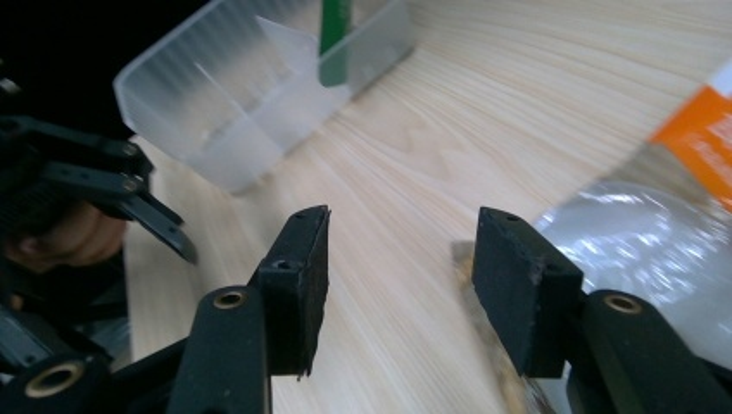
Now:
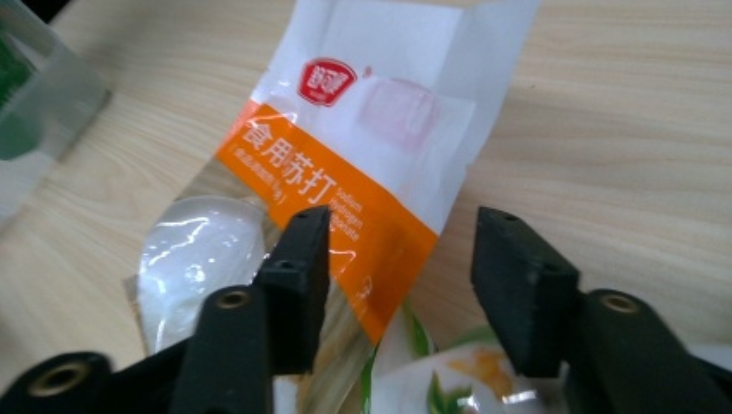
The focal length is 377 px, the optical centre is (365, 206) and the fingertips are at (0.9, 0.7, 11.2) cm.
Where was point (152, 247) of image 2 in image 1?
[550, 220]
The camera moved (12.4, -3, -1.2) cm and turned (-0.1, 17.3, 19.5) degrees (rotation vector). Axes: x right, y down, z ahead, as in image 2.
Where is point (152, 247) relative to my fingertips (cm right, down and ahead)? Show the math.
In image 1: (550, 220)
Lens distortion: small
With the camera's turn undone = (550, 220) rotated by (0.1, -17.3, -19.5) degrees = (420, 179)
Parallax in x = 420 - 152 = 268 px
Pixels from centre = 420 - 365 = 55 px
Depth = (focal length × move right - pixels from centre × move ahead) / parallax = (377 × 12.4 - 55 × (-1.2)) / 268 = (4674.8 - (-66)) / 268 = 4740.8 / 268 = 17.7 cm
Right of the camera = (x - centre x) × depth / focal length = (152 - 365) × 17.7 / 377 = -10.0 cm
Down from the camera = (y - centre y) × depth / focal length = (247 - 206) × 17.7 / 377 = 1.9 cm
Offset = (right, down, depth) - fingertips = (-10.0, 1.9, 17.7) - (0.9, 0.7, 11.2) = (-10.9, 1.2, 6.5) cm
Between the fingers? no
